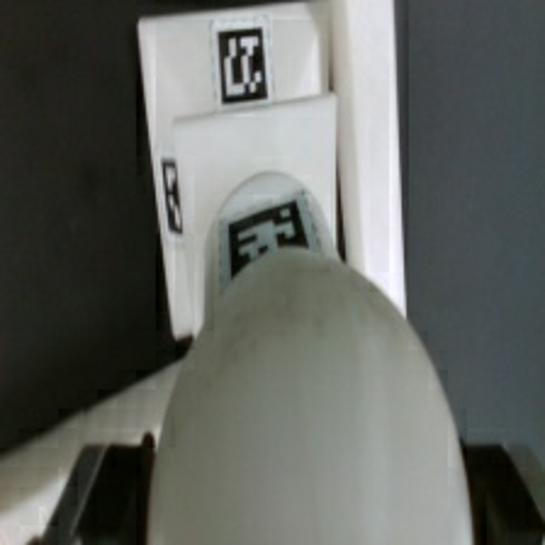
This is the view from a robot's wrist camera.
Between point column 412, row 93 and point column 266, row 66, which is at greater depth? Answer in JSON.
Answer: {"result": "point column 412, row 93"}
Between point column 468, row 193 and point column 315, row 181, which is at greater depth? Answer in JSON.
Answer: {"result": "point column 468, row 193"}
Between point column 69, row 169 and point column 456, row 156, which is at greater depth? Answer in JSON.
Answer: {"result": "point column 456, row 156"}
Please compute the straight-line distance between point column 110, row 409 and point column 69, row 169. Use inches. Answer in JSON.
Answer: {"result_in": 2.7}
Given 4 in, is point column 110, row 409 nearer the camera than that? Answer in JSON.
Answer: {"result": false}
